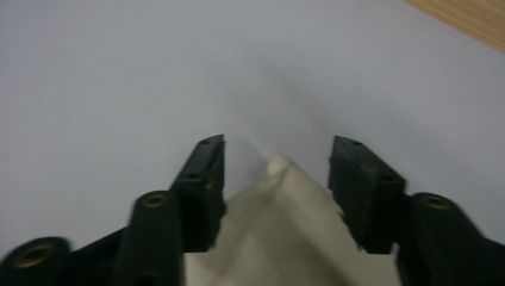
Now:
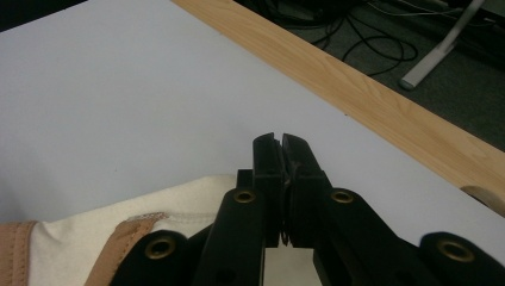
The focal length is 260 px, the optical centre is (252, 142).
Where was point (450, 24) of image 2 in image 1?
out of view
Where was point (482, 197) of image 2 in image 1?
out of view
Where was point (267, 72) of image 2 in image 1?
[469, 50]
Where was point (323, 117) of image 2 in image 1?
out of view
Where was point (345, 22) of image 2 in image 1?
out of view
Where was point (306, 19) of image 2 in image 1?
out of view
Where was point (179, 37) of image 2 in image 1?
out of view
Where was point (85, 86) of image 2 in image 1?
[130, 79]
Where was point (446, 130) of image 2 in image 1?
out of view
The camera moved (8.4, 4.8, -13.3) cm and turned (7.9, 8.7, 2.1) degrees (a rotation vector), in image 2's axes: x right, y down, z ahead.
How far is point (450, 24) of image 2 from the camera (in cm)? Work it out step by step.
In image 1: out of view, so can't triangulate
Depth ≈ 148.4 cm
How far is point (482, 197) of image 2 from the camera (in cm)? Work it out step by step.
In image 1: out of view, so can't triangulate
Depth ≈ 25.1 cm
